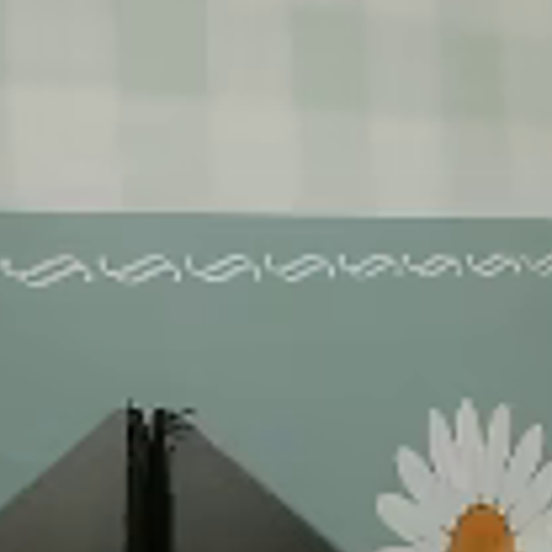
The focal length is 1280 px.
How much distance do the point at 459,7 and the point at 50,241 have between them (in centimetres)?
21.3

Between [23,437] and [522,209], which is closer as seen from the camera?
[23,437]

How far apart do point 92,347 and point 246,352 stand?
0.061 metres

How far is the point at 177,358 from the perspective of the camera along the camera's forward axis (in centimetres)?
41.7

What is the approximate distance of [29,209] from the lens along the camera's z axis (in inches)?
15.19

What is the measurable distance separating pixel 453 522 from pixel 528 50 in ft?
0.648

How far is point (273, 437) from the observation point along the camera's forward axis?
0.441 metres

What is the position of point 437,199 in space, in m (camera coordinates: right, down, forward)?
(0.062, -0.030, 0.501)

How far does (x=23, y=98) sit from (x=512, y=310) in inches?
9.07

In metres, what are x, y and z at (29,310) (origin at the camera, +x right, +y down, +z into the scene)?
(-0.075, 0.011, 0.384)

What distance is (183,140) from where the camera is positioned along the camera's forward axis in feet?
1.394

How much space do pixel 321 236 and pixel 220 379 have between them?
69 mm

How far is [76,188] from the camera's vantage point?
1.303 ft

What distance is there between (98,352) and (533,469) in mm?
211

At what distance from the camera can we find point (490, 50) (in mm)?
526

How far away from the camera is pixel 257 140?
445mm

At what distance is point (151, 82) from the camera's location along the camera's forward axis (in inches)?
16.45

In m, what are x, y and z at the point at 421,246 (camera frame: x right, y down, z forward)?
(0.055, -0.011, 0.493)

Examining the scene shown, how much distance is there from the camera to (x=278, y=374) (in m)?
0.444
